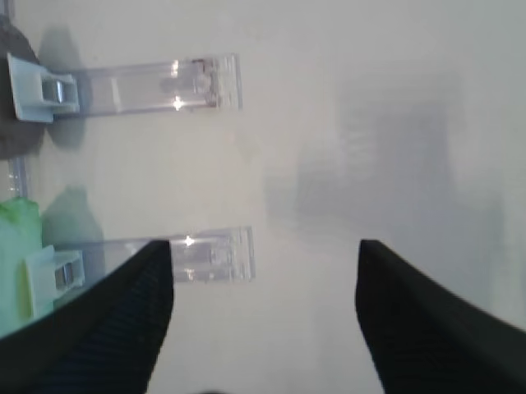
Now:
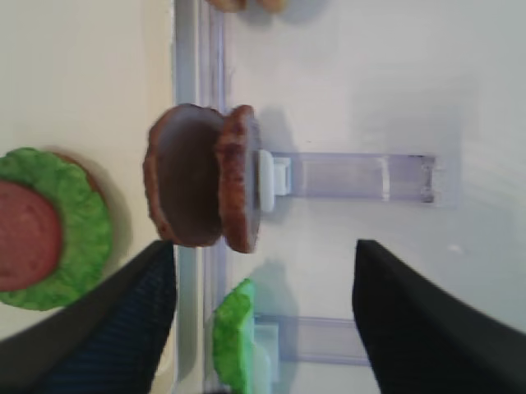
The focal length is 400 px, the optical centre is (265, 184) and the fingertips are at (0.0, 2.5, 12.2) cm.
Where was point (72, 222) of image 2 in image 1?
out of view
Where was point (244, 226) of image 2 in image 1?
out of view
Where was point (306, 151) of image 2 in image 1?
[93, 67]
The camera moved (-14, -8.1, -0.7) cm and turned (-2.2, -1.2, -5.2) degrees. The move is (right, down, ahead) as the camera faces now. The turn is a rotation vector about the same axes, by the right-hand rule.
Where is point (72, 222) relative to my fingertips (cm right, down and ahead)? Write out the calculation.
Match in image 1: out of view, so can't triangulate
Estimated depth ≈ 29.1 cm
Right of the camera ≈ -13.9 cm
Down from the camera ≈ 2.7 cm
From the fingertips = (right, down, depth) − fingertips = (-13.9, 2.7, 29.1) − (0.0, 2.5, 12.2) = (-13.9, 0.2, 16.9) cm
Between the fingers? no
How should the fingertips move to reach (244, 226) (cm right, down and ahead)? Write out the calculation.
Match in image 1: out of view, so can't triangulate
Estimated depth ≈ 21.3 cm
Right of the camera = (x − centre x) × depth / focal length = (244 − 265) × 21.3 / 400 = -1.1 cm
Down from the camera = (y − centre y) × depth / focal length = (226 − 184) × 21.3 / 400 = 2.2 cm
From the fingertips = (right, down, depth) − fingertips = (-1.1, 2.2, 21.3) − (0.0, 2.5, 12.2) = (-1.1, -0.3, 9.1) cm
Between the fingers? no
